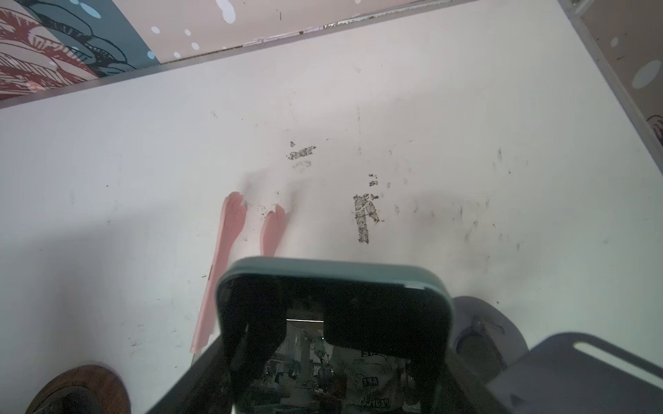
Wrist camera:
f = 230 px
Prompt: Find the depth of the spot at (x=532, y=183). Answer in a sentence.
Response: The photo places the spot at (x=532, y=183) at a depth of 8.8 inches.

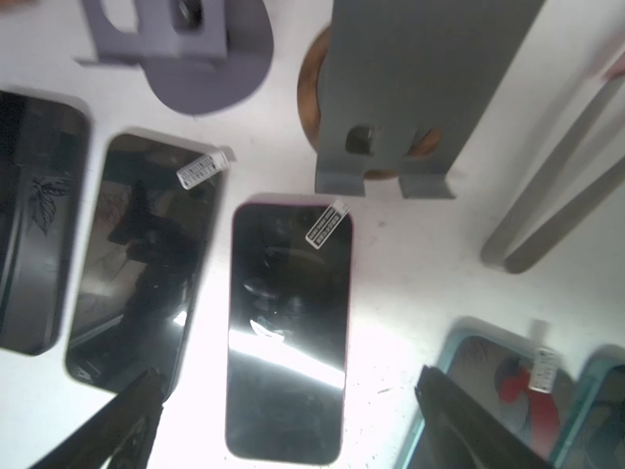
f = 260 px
Prompt: Find the depth of the spot at (x=373, y=75). Answer in a sentence.
Response: The photo places the spot at (x=373, y=75) at a depth of 3.8 inches.

